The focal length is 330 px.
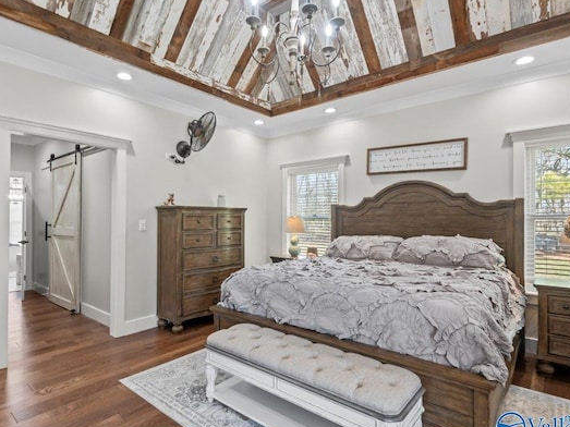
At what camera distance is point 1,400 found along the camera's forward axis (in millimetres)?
2270

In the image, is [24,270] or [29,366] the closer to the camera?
[29,366]

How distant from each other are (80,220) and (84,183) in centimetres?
51

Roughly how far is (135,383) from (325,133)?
396 cm

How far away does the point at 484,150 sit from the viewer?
384cm

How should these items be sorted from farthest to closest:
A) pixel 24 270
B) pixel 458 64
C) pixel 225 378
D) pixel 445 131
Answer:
pixel 24 270, pixel 445 131, pixel 458 64, pixel 225 378

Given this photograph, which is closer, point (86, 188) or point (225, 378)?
point (225, 378)

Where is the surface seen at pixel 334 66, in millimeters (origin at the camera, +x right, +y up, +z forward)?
(562, 1718, 4020)

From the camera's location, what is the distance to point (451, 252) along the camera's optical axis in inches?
134

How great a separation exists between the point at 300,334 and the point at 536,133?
307 cm

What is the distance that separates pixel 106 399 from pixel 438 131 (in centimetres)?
427

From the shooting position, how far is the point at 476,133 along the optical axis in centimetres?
388

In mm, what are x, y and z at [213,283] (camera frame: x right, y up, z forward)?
(-928, -900, 4207)

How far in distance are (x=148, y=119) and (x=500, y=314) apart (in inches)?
156

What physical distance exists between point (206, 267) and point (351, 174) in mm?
2334

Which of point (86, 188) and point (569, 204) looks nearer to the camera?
point (569, 204)

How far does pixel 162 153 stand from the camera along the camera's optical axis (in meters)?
4.14

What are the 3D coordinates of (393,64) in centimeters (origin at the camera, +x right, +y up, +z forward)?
(116, 160, 375)

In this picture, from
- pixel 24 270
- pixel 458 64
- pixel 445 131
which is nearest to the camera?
pixel 458 64

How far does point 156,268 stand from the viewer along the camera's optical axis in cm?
407

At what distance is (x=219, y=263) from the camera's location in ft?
14.1

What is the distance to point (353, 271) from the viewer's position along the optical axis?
2.98 meters

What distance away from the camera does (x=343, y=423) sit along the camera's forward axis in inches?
68.8
